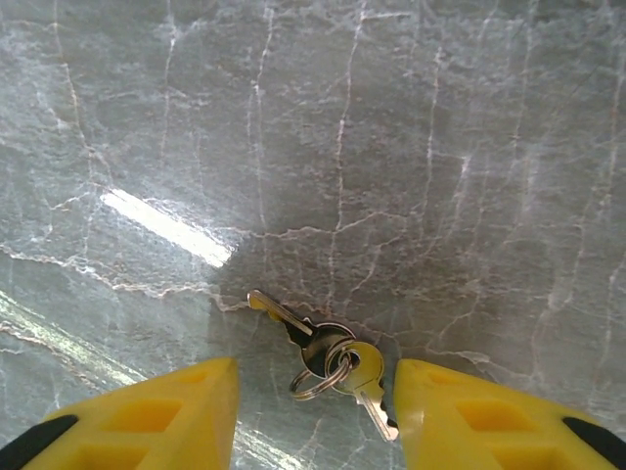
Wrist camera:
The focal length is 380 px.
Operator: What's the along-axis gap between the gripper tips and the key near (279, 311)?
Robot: about 0.6 cm
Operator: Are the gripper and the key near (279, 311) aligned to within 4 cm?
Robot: yes
